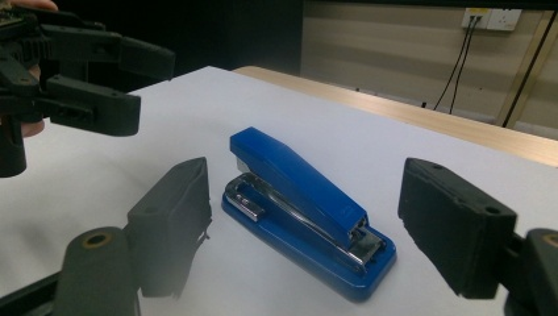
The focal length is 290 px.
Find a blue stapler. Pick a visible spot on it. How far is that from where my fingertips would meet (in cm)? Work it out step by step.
Where the fingertips would meet: at (301, 174), depth ≈ 11.2 cm
Blue stapler: at (283, 200), depth ≈ 20.2 cm
Ahead = object depth − fingertip depth = 20.2 − 11.2 = 9.0 cm
Right of the fingertips ≈ -0.5 cm
Down from the fingertips ≈ 2.4 cm
Distance = √(ahead² + right² + down²) = √(9.0² + (-0.5)² + 2.4²) = 9.3 cm
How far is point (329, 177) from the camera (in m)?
0.261
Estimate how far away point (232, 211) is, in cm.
22.1
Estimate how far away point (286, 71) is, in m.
1.279
